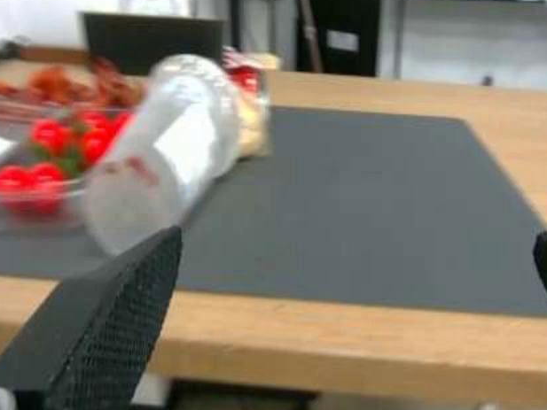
(1) Depth reading at the spot at pixel column 99, row 347? Tell me briefly.
Solution: About 0.079 metres.
(2) distance camera the dark grey mat seen at column 355, row 194
Answer in a sentence.
Solution: I'd say 0.388 metres.
(3) The spot at pixel column 343, row 104 is how far from the camera? Answer in a sentence.
Solution: I'd estimate 0.647 metres.
(4) What distance separates the spot at pixel column 430, row 390 from the camera? Tell me briefly.
Solution: Maybe 0.222 metres.
(5) Check whether the distance from the camera to the spot at pixel column 208, row 207 exceeds 0.51 metres.
Solution: No
(6) Depth-wise, the spot at pixel column 268, row 9 or the spot at pixel column 118, row 228: which comes first? Answer in a sentence.
Solution: The nearer one is the spot at pixel column 118, row 228.
(7) what is distance of the spot at pixel column 2, row 305 to the camera
Tell me briefly.
Solution: Depth: 0.262 metres.
